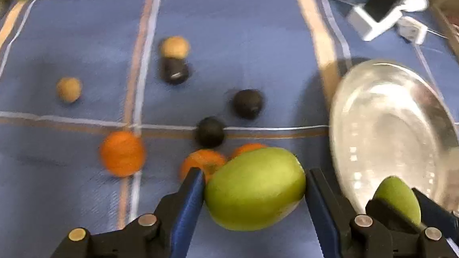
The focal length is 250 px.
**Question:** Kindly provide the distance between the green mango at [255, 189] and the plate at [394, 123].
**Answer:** 249mm.

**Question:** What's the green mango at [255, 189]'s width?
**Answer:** 50mm.

